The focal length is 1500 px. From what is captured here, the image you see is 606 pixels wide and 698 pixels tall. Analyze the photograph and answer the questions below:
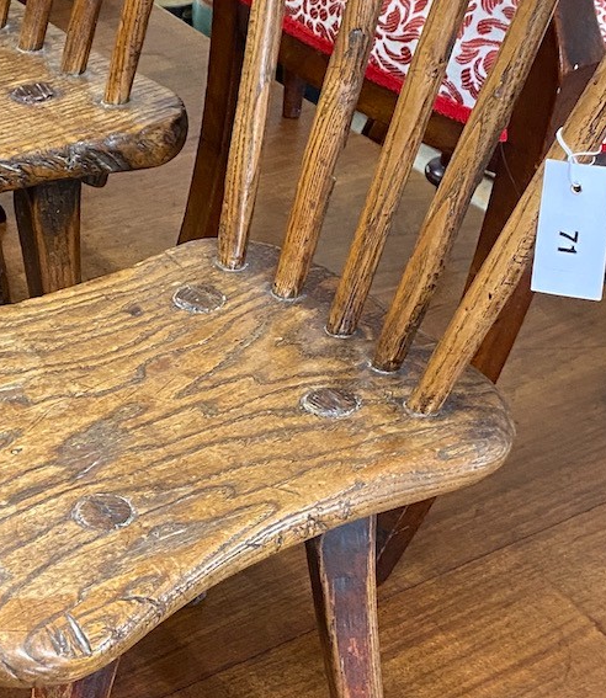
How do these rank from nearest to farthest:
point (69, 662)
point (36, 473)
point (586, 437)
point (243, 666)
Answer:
point (69, 662) → point (36, 473) → point (243, 666) → point (586, 437)

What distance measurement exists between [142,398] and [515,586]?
20.4 inches

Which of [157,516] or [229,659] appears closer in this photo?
[157,516]

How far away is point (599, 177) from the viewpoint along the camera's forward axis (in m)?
0.98

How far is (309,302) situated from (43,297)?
0.69 feet

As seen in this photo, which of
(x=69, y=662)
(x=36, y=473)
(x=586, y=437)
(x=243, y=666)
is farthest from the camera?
(x=586, y=437)

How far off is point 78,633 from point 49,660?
1.0 inches

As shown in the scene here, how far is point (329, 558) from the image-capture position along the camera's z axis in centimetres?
103

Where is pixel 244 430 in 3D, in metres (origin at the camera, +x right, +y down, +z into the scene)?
(-0.04, 0.06, 1.04)

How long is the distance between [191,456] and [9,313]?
0.22m

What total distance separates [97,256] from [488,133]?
0.79 m

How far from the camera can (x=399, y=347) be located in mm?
1116

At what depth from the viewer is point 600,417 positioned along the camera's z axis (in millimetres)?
1675

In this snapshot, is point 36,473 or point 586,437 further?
point 586,437

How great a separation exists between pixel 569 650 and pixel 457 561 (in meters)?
0.14

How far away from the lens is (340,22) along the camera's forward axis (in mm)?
1124

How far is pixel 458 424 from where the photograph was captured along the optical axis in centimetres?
108

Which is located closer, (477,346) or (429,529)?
(477,346)

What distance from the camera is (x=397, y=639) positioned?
4.39ft

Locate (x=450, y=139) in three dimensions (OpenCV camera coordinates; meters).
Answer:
(0.12, -0.18, 1.30)

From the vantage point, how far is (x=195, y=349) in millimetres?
1117

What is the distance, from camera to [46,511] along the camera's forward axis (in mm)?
932

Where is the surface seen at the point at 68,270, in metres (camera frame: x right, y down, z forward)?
(-0.22, -0.07, 1.39)
